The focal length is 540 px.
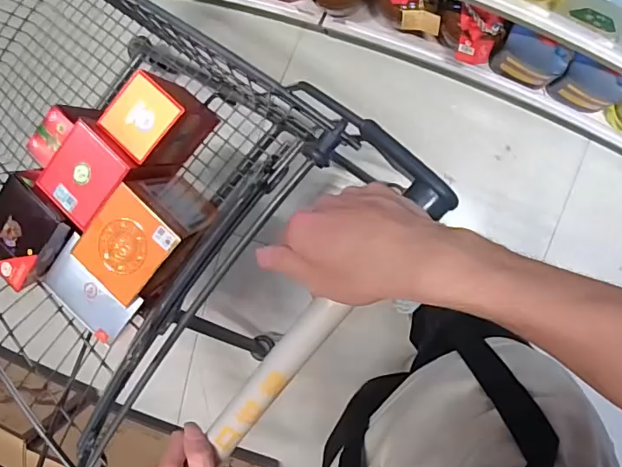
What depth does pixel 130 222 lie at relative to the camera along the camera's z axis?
65.1 centimetres

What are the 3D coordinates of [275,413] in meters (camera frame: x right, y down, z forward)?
(-0.114, 0.509, 1.479)

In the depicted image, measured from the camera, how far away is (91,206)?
672 millimetres

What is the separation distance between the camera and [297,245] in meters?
0.36

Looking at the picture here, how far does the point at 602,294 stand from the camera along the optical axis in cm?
27.2

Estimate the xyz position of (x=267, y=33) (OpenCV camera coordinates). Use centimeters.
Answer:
(-13.5, -51.9, 132.0)

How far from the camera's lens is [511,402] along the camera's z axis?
1.367 feet

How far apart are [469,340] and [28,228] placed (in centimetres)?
58.5

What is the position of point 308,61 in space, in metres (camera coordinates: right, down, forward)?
(-0.025, -0.438, 1.320)

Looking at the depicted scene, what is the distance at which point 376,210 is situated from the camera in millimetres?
336

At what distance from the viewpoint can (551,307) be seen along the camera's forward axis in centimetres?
27.3

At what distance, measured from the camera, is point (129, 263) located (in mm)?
656

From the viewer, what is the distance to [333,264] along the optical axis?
33.6cm
